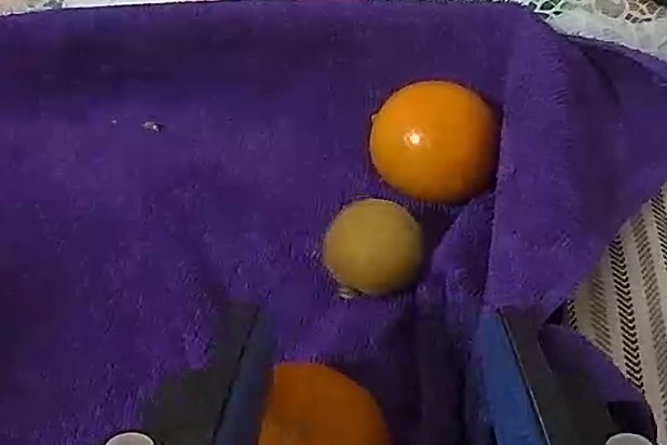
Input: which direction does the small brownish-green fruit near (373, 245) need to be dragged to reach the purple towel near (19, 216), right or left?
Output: Left.
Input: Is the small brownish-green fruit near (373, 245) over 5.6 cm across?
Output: Nope.
